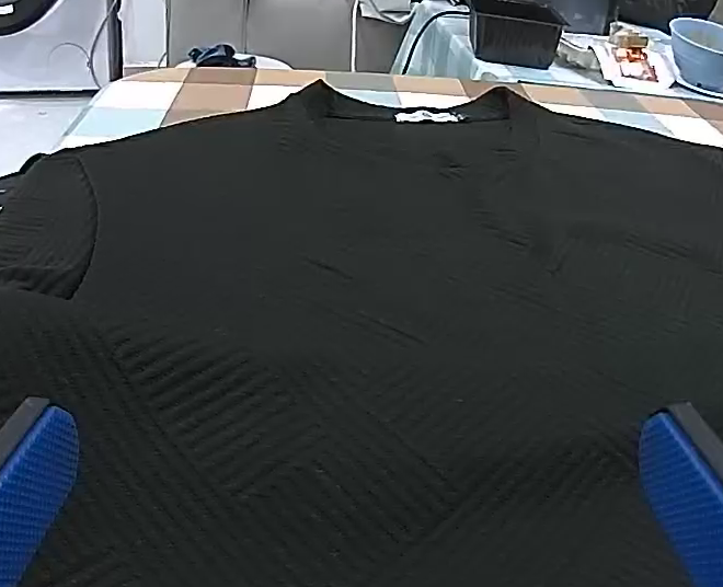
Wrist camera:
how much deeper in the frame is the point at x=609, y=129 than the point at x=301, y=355 About 312 millimeters
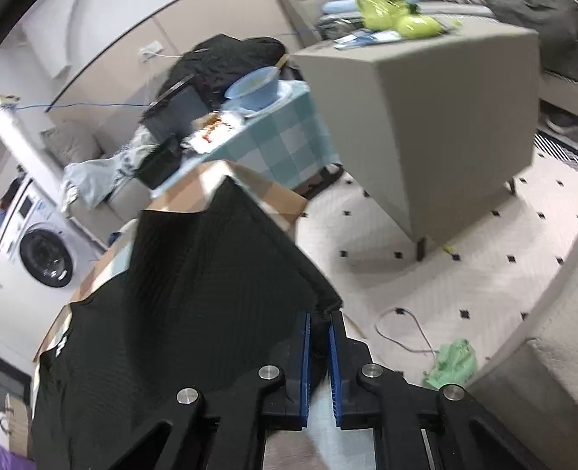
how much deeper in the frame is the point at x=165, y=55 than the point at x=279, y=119 About 1167 millimeters
